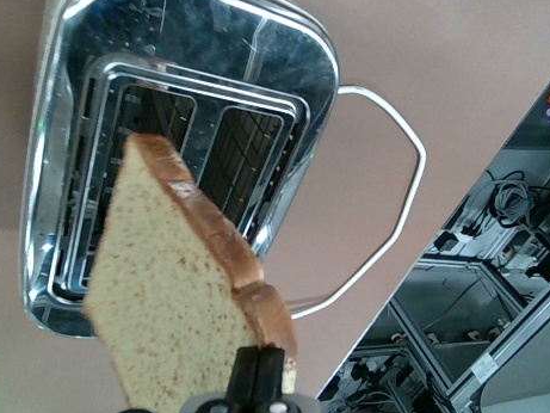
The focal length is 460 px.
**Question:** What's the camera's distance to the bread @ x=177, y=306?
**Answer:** 18.8 centimeters

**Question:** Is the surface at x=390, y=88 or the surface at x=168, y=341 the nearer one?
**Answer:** the surface at x=168, y=341

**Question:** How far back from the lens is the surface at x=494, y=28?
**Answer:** 49.7 centimeters

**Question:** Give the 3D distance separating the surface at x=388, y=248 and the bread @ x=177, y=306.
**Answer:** 53.2 centimeters

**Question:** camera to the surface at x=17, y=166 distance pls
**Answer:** 41.7 centimeters

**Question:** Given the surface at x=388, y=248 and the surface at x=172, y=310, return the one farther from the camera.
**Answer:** the surface at x=388, y=248

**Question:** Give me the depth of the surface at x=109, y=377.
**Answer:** 64.7 centimeters

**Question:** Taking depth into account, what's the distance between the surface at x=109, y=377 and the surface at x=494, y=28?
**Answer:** 66.0 centimeters

